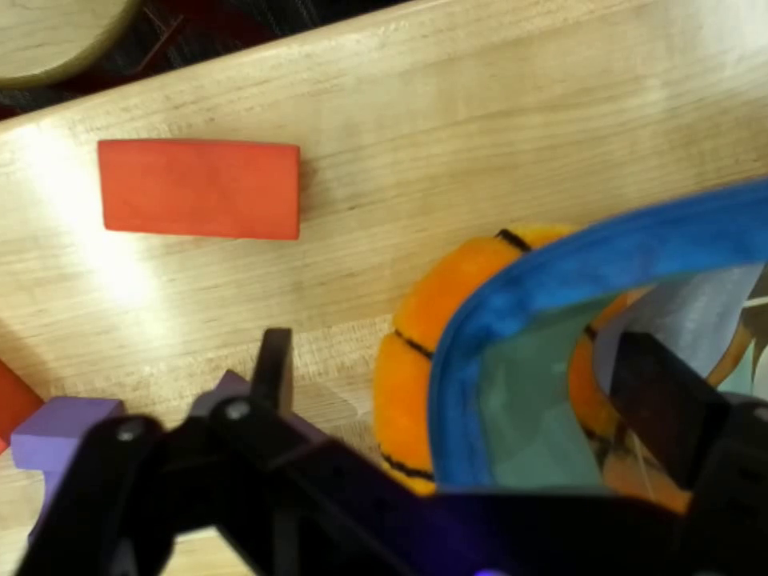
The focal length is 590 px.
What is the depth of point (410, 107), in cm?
24.9
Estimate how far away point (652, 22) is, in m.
0.233
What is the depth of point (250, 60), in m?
0.247
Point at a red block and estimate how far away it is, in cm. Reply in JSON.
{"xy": [183, 186], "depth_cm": 23.1}
